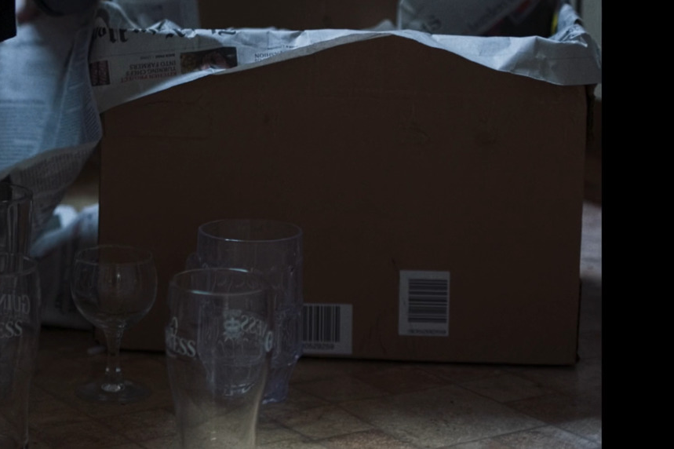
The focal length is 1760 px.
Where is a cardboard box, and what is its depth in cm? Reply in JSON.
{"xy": [366, 180], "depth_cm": 170.5}
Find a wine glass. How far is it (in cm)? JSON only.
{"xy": [113, 310], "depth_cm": 158.3}
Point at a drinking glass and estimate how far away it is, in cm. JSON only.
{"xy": [270, 268], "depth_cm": 159.4}
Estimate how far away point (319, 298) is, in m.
1.730
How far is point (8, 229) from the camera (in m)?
1.627
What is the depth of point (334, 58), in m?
1.691
